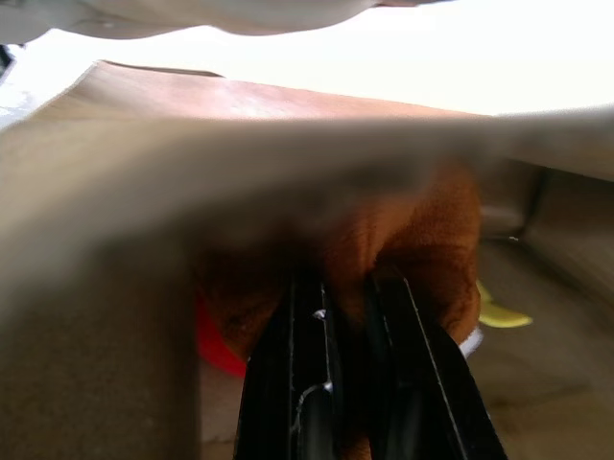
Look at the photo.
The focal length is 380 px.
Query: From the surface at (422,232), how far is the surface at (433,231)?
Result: 3 mm
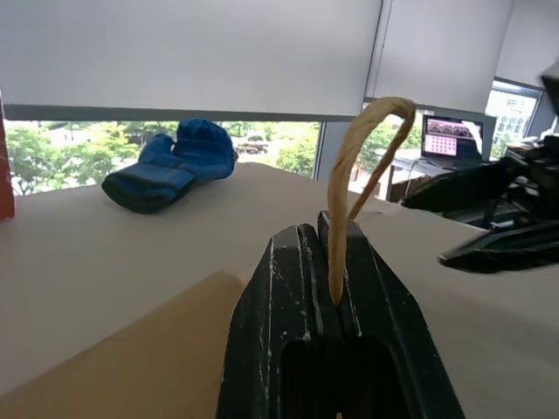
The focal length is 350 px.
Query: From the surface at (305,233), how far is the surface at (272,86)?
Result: 1064 mm
